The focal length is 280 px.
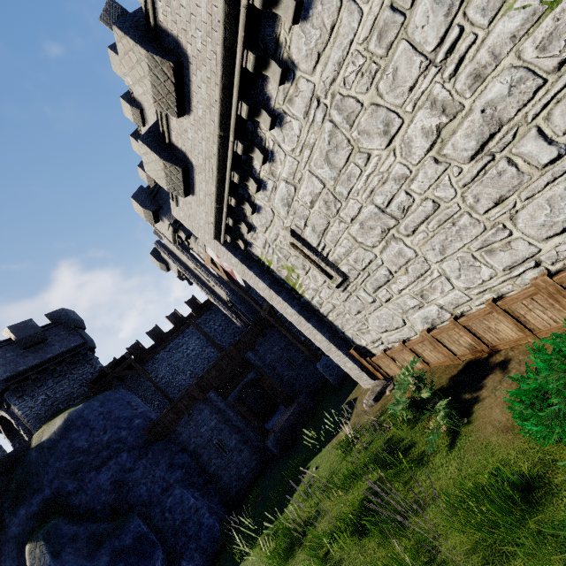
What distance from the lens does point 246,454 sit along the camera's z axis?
1503 cm

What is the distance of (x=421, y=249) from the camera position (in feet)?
20.3

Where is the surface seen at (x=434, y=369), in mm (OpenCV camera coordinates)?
(4197, 2386, 7832)

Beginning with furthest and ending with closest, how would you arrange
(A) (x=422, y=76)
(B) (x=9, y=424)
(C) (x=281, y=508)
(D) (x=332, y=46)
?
(B) (x=9, y=424) > (C) (x=281, y=508) > (D) (x=332, y=46) > (A) (x=422, y=76)

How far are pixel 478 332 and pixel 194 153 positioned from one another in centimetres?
894

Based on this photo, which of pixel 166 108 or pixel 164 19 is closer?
pixel 164 19

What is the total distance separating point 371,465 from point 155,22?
11.2 metres

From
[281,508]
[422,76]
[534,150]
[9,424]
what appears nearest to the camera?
[534,150]

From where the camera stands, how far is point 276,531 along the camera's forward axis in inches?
327

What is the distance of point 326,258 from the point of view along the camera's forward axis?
8.38 meters

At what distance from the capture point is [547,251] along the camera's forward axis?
4.70 metres

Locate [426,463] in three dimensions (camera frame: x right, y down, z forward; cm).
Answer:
(283, 356, 558)

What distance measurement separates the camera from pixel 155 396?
21.3m

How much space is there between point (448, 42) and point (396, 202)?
2.56 meters

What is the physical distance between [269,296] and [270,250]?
2070mm

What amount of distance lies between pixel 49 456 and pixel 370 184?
1854cm

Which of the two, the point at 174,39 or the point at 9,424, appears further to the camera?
the point at 9,424

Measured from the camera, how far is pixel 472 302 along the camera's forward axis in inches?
244

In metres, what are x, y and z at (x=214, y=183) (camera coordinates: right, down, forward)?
(-2.12, -3.07, 8.73)

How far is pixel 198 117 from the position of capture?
7422 millimetres

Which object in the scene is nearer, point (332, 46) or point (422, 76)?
point (422, 76)

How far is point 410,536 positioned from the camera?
435cm

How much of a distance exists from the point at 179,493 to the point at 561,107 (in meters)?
16.8
